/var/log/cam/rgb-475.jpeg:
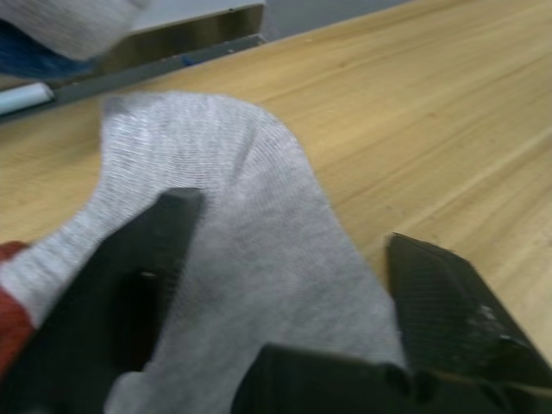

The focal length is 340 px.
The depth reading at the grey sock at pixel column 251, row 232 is 3.9 inches.
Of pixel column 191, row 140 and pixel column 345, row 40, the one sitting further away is pixel column 345, row 40.
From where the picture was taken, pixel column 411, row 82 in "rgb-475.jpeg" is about 6.3 inches away.
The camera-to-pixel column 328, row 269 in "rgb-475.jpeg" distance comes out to 3.8 inches.
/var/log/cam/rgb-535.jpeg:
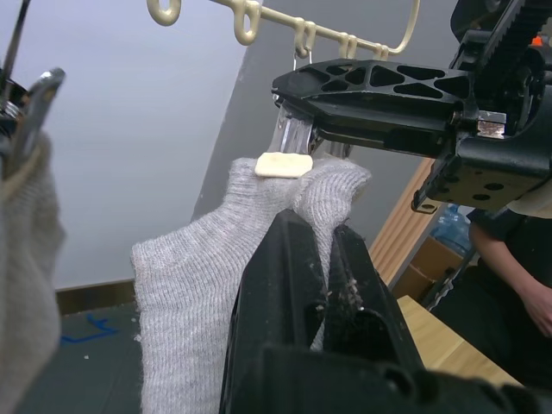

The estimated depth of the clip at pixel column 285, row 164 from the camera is 4.7 inches.
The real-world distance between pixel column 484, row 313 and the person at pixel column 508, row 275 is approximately 4.9 inches.
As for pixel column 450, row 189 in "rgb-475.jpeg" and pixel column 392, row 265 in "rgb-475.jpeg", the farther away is pixel column 450, row 189 in "rgb-475.jpeg".
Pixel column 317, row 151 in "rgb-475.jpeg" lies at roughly 5.2 inches from the camera.
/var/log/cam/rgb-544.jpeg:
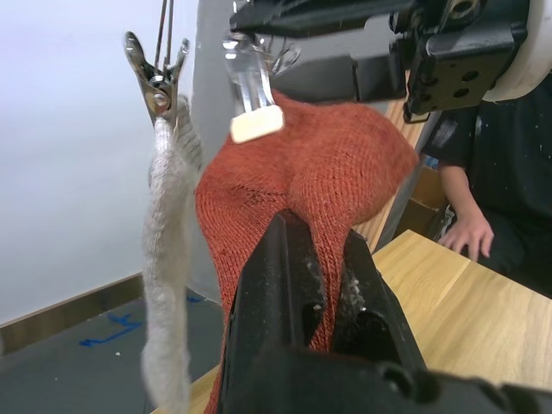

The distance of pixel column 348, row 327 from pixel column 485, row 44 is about 3.7 inches.
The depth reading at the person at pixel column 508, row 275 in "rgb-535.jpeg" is 34.3 inches.
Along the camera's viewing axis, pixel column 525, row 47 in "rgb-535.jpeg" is 3.9 inches out.
